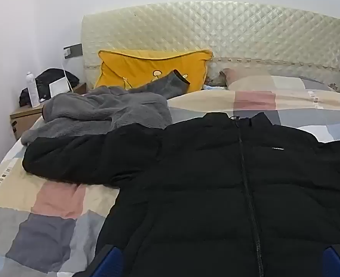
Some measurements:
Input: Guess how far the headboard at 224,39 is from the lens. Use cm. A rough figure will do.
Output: 124 centimetres
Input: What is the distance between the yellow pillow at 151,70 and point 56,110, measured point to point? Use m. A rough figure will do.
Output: 0.55 metres
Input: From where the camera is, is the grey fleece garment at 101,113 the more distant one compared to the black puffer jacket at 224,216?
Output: yes
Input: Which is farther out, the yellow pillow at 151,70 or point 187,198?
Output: the yellow pillow at 151,70
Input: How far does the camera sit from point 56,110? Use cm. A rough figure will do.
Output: 92 centimetres
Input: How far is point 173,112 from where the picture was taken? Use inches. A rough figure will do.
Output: 37 inches
